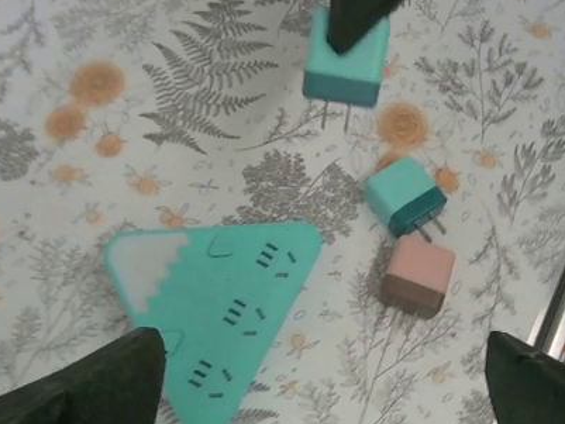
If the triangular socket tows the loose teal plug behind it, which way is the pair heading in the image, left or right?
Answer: Left
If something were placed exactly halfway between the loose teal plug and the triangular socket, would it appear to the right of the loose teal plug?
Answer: No
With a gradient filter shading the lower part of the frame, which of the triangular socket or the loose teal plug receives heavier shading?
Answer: The triangular socket
